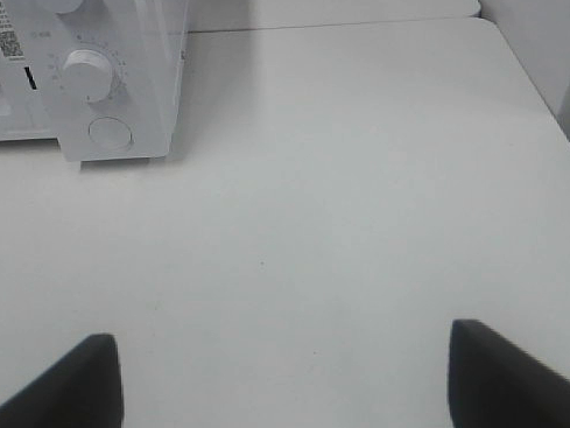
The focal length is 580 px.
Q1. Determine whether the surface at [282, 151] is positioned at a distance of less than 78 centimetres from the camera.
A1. yes

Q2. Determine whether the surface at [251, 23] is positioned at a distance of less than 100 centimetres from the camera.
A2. yes

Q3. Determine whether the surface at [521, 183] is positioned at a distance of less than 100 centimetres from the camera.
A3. yes

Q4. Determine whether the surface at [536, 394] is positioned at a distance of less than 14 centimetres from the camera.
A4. yes

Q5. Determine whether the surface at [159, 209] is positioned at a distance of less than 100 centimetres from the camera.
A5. yes

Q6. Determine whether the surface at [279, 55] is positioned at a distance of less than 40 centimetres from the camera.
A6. no

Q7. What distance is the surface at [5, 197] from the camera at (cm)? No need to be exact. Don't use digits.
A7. fifty-one centimetres

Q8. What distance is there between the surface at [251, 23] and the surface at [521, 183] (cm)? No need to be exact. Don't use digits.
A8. thirty-seven centimetres

